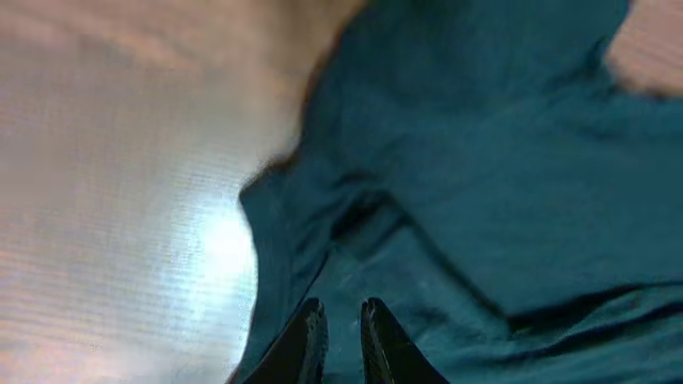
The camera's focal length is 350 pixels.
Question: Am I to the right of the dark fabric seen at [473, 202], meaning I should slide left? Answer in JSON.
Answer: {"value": false}

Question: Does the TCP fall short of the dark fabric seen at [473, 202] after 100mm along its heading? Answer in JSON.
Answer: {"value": true}

